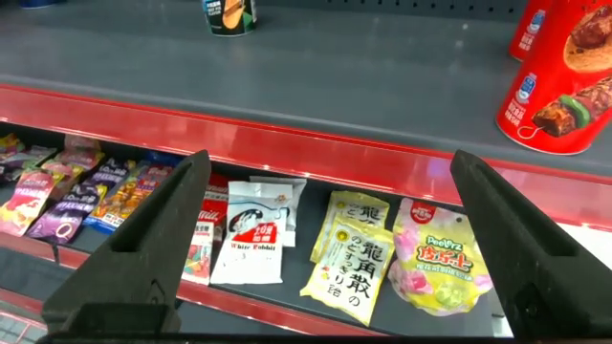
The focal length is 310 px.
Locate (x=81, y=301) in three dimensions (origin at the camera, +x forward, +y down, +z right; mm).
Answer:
(64, 26, -46)

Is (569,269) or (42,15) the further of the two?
(42,15)

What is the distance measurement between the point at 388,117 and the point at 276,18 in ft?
0.93

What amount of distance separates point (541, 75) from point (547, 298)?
18.4 cm

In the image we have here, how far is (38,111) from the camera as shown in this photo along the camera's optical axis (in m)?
0.31

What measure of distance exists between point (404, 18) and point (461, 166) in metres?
0.38

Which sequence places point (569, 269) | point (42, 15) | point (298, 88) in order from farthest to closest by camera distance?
point (42, 15)
point (298, 88)
point (569, 269)

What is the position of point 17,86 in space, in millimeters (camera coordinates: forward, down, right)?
(314, -89, -291)

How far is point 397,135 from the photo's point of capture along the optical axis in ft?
0.77

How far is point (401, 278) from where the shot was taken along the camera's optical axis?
54.6cm

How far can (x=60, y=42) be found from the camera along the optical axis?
15.82 inches

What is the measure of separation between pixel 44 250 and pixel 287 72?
71.6 centimetres

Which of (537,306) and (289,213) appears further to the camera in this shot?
(289,213)

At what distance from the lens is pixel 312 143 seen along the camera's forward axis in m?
0.25

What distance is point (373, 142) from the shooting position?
23.8 centimetres

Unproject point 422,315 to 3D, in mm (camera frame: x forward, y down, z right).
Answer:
(555, 253, 207)

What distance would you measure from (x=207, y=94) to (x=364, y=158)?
154 millimetres

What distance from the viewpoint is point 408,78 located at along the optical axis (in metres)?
0.30

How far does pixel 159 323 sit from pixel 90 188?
858 millimetres

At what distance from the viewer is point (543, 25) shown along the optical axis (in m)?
0.20

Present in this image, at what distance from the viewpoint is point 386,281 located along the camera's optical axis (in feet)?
1.95

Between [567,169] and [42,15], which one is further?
[42,15]

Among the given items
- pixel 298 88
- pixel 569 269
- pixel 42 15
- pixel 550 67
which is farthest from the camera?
pixel 42 15
